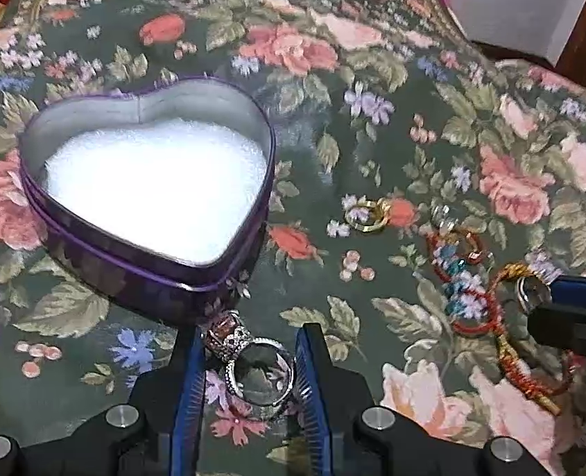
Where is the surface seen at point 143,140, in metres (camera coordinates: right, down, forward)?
(-0.060, -0.040, 0.163)

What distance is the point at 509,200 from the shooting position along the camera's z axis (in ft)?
0.769

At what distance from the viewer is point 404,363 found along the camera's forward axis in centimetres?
15.1

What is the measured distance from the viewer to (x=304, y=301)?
15.8 centimetres

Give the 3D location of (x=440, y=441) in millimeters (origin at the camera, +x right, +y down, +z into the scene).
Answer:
(30, 41, 75)

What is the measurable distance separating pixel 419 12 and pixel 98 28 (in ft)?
2.035

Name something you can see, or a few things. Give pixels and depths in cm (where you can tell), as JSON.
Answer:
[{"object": "heart tin", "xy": [148, 200], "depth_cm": 14.3}, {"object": "crown ring", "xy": [259, 373]}]

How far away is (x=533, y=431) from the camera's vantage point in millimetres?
140

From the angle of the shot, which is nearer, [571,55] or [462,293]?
[462,293]

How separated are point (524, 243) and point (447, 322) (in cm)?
8.8

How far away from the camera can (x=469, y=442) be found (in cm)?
13.2

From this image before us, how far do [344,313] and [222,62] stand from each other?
14.8 centimetres

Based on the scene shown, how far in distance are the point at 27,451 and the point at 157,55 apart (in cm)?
21.6

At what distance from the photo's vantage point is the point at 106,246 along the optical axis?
12.1cm

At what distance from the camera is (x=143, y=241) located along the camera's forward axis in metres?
0.129

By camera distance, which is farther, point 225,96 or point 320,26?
point 320,26

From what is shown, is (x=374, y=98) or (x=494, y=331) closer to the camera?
(x=494, y=331)

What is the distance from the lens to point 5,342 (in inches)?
4.48
